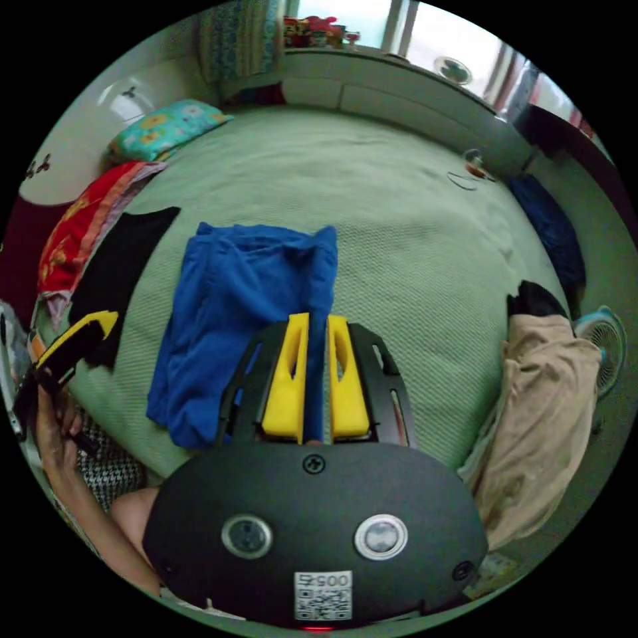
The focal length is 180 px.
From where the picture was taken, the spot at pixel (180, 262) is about 28 centimeters away.
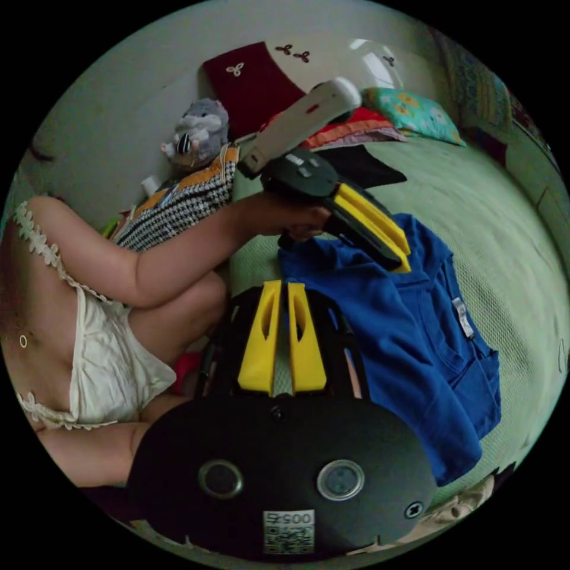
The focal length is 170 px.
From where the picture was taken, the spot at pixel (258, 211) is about 20 centimeters away.
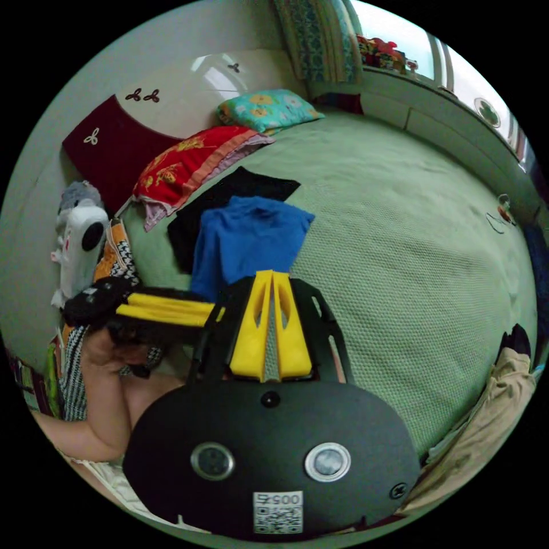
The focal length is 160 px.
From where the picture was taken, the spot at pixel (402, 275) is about 29 centimeters away.
